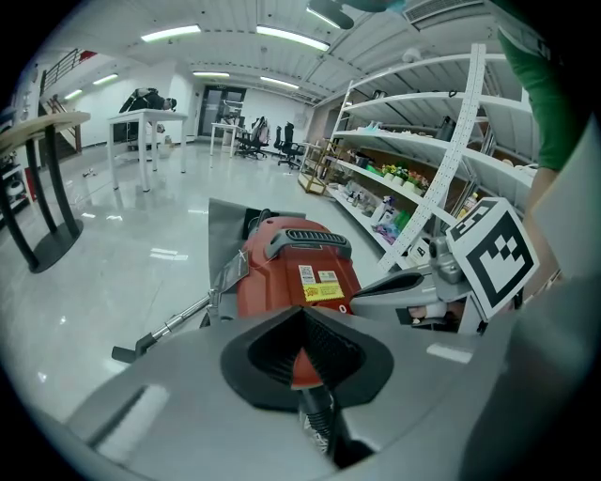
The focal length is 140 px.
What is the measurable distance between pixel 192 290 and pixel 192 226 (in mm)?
491

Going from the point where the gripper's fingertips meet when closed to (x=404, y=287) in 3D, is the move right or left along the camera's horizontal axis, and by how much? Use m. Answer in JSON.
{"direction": "right", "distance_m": 0.122}

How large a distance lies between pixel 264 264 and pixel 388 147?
203.1 centimetres

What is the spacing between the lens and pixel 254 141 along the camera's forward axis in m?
3.267

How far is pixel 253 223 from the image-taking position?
0.341 m

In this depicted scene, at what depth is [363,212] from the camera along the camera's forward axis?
144.1cm

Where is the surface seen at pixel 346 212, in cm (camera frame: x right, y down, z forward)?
(67.2, -33.6, 188.0)

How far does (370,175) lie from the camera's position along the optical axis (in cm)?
125.1

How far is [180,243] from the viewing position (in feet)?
2.179

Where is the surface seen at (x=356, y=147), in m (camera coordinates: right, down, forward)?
(1.065, -1.638, 2.240)

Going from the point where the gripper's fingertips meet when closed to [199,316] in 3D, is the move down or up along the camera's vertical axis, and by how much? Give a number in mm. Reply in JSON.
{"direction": "down", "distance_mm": 240}

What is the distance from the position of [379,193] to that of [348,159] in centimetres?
66.9

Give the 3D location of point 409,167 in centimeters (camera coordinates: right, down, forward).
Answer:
(132.0, -82.3, 131.9)

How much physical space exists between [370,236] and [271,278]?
1565mm

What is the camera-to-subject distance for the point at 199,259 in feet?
2.067

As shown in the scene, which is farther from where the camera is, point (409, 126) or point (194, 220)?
point (409, 126)

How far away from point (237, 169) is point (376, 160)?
2.262 metres

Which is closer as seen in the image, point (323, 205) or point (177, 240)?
point (177, 240)

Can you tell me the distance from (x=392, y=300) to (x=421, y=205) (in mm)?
1015

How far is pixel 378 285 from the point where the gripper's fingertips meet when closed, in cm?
10.2

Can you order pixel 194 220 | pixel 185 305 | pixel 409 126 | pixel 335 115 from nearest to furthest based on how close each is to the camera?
pixel 185 305 < pixel 194 220 < pixel 409 126 < pixel 335 115

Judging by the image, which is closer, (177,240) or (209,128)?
(177,240)

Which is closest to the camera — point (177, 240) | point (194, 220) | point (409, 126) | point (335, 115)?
point (177, 240)

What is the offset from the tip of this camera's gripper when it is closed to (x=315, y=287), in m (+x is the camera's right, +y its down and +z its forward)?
(0.014, 0.014, 0.069)

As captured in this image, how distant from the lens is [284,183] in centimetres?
218.2

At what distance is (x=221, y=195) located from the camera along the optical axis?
1.257 meters

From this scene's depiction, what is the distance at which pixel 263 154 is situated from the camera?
4.213 metres
